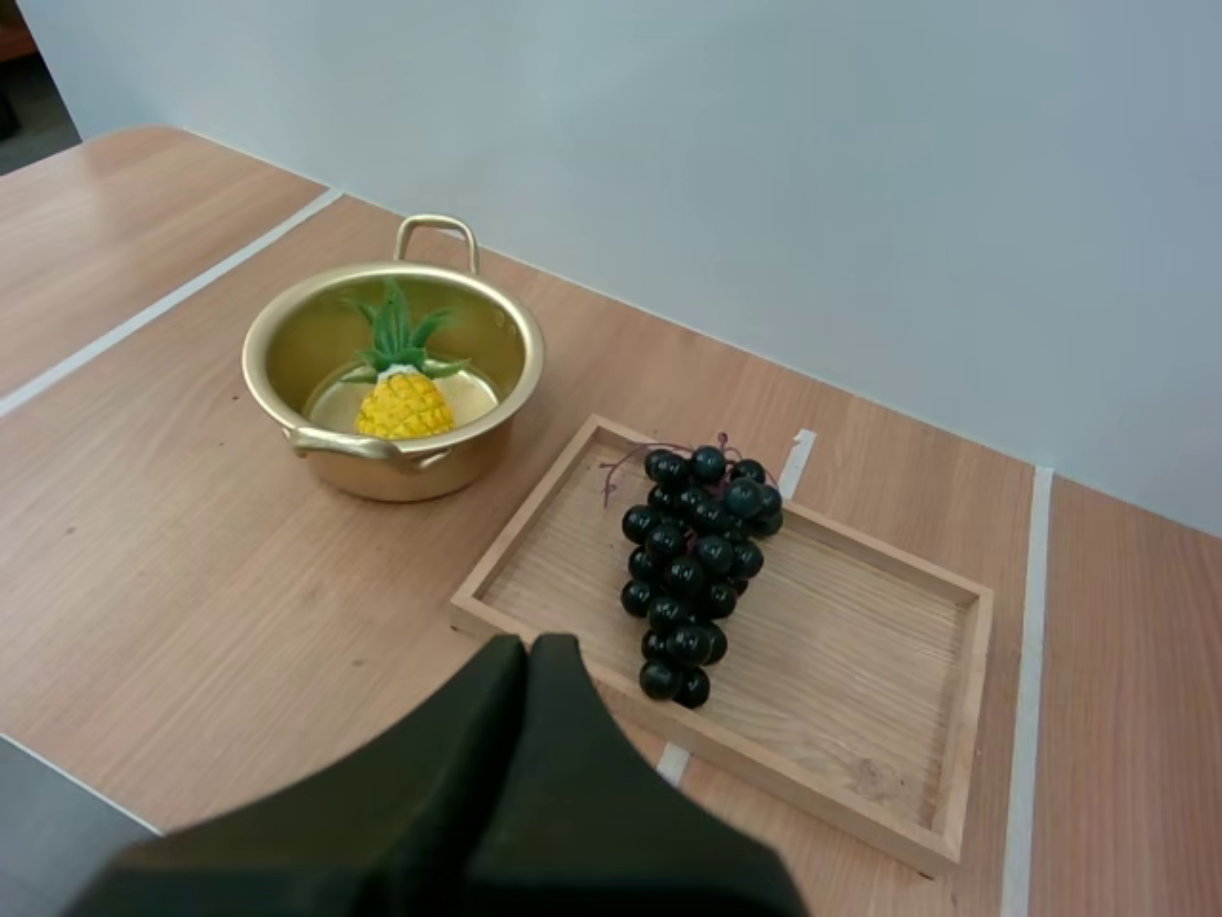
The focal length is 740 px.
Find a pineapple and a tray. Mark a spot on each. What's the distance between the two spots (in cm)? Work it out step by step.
Pineapple: at (403, 392), depth ≈ 41.8 cm
Tray: at (898, 660), depth ≈ 39.9 cm
Offset in the image plane ≈ 31.0 cm
Depth offset = 41.8 − 39.9 = 1.9 cm
Distance = √(offset in the image plane² + depth offset²) = √(31.0² + 1.9²) = 31.1 cm
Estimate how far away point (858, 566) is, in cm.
43.7
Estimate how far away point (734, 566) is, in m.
0.381
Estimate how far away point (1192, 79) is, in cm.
35.5
